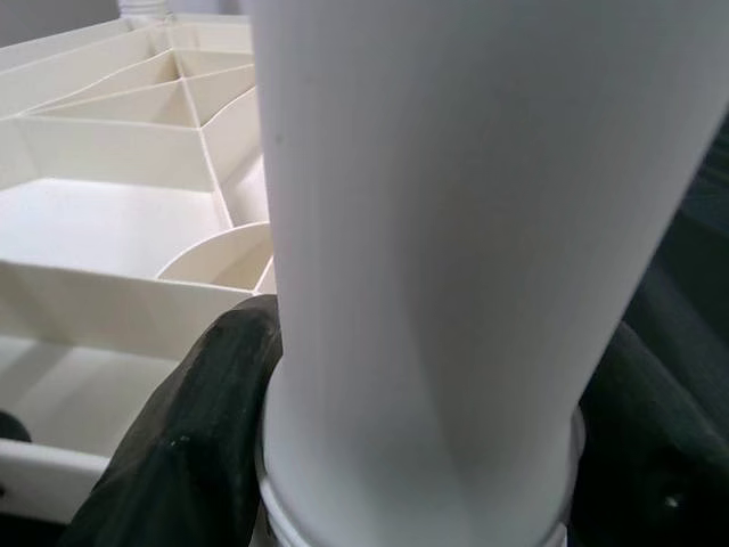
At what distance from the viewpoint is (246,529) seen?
0.195 ft

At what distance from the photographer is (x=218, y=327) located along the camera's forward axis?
0.230ft

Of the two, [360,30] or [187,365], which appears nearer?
[360,30]

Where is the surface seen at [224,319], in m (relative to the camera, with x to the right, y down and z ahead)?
(-0.022, 0.008, 0.072)

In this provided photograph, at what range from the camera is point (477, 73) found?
39 millimetres

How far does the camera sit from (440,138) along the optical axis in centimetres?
4.3

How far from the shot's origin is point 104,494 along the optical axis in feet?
0.177

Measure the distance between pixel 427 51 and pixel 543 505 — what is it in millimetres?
55

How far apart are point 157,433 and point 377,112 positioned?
0.044 m

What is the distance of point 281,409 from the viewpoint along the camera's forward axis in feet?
0.203

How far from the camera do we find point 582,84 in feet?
0.130

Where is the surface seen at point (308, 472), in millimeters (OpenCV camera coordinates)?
(-7, 26, 59)

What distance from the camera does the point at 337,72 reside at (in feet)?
0.141

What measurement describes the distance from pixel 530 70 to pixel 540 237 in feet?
0.054

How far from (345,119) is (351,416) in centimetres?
3.3

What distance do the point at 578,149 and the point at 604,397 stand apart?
3.5 cm

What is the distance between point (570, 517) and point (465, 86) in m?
0.056

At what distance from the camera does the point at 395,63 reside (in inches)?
1.60

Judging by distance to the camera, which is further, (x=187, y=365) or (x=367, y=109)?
(x=187, y=365)

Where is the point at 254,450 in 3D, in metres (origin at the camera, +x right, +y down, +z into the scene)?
(-0.015, 0.024, 0.062)
